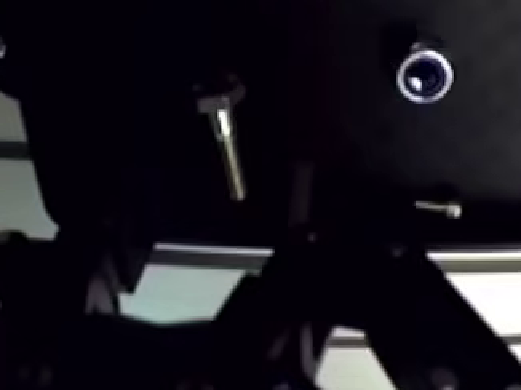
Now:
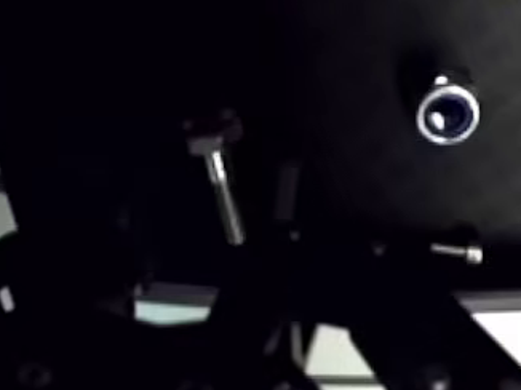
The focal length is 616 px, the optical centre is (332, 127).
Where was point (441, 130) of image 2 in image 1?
[419, 90]
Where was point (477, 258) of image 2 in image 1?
[456, 213]
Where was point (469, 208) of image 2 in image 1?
[447, 167]
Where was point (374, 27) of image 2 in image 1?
[359, 2]
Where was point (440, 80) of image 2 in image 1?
[417, 45]
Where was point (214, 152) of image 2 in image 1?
[220, 111]
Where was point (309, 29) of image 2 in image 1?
[302, 3]
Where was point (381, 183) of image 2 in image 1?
[367, 143]
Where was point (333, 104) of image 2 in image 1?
[324, 70]
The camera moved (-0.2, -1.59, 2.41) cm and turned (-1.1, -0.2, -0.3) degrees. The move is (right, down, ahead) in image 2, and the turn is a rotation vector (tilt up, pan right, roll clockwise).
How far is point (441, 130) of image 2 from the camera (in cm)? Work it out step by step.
In image 1: (419, 90)
Lens distortion: small
Without the rotation = (419, 90) rotated by (1.1, 0.2, 0.3) degrees = (422, 79)
Disparity in y = 79 − 130 = -51 px
Pixels from centre = 79 − 127 = -48 px
Depth = (focal length × move down − pixels from centre × move ahead) ÷ disparity = (616 × (-1.59) − (-48) × 2.41) ÷ (-51) = (-979.44 − (-115.68)) ÷ (-51) = -863.76 ÷ (-51) = 16.9 cm
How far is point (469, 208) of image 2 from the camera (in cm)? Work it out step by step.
In image 1: (447, 167)
Lens distortion: small
Without the rotation = (447, 167) rotated by (1.1, 0.2, 0.3) degrees = (449, 156)
Disparity in y = 156 − 208 = -52 px
Pixels from centre = 156 − 127 = 29 px
Depth = (focal length × move down − pixels from centre × move ahead) ÷ disparity = (616 × (-1.59) − 29 × 2.41) ÷ (-52) = (-979.44 − 69.89) ÷ (-52) = -1049.33 ÷ (-52) = 20.2 cm
